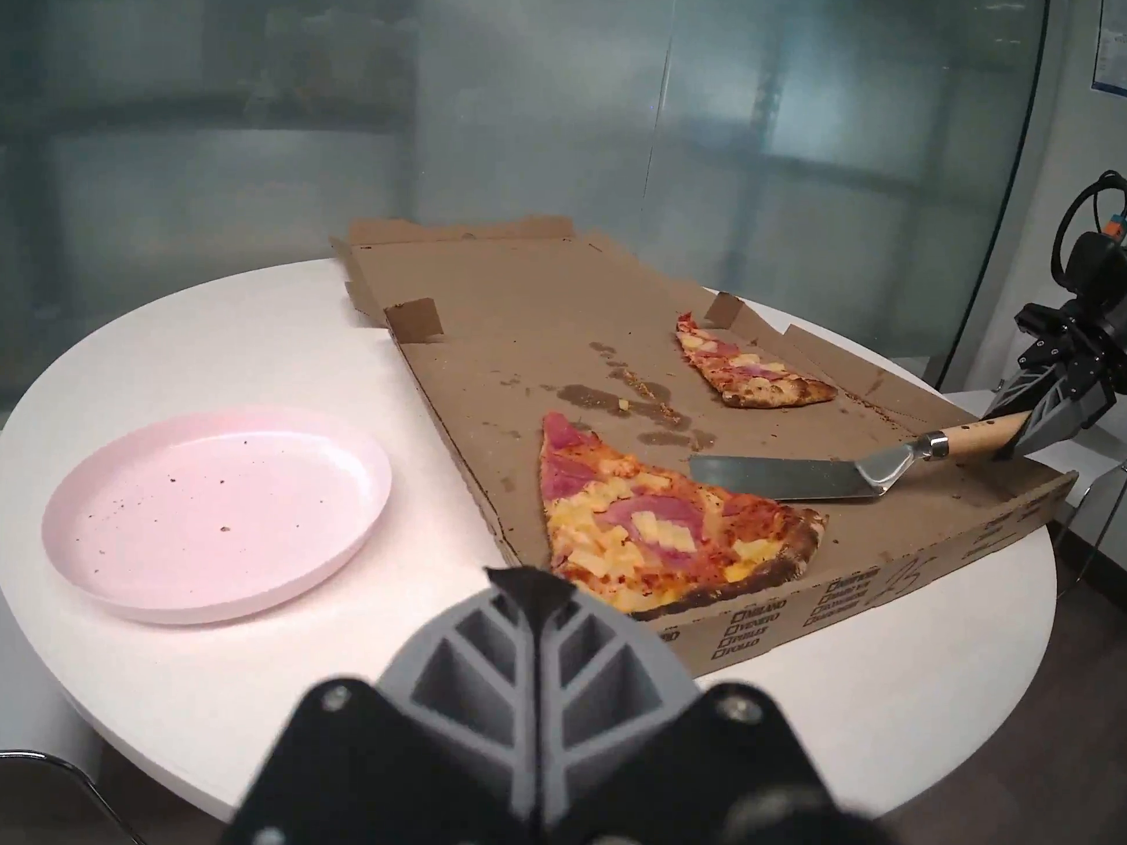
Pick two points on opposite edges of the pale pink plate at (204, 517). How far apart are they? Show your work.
True size ~ 18.0 cm
Edges: (43, 540), (389, 491)
Size in pixels = sqrt((389 - 43)**2 + (540 - 491)**2) = 349 px
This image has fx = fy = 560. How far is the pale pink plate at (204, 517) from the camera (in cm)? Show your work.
Distance = focal length * true size / size in pixels = 560 * 18.0 / 349 = 28.9 cm
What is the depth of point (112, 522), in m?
0.279
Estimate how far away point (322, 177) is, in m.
0.866
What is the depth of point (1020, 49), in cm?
120.3
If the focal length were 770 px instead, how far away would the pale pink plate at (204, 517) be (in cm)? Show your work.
Distance = focal length * true size / size in pixels = 770 * 18.0 / 349 = 39.7 cm
